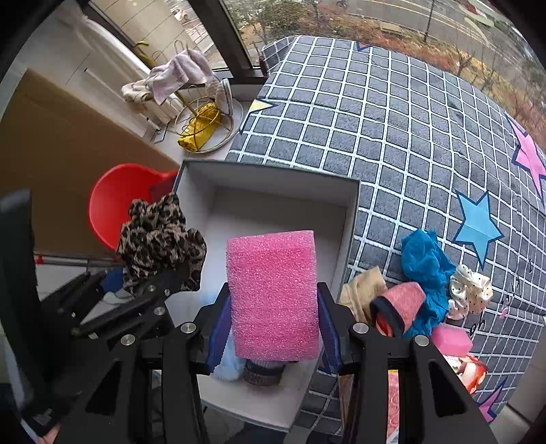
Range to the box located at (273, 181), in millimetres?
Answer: Depth: 244 mm.
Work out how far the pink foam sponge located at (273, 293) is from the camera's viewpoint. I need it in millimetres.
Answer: The pink foam sponge located at (273, 293) sits about 103 mm away.
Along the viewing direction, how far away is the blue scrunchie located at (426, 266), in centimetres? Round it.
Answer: The depth is 19 cm.
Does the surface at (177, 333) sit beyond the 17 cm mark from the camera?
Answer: No.
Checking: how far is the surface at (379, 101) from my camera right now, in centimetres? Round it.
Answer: 28 cm from the camera.
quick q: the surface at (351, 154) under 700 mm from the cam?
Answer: Yes.
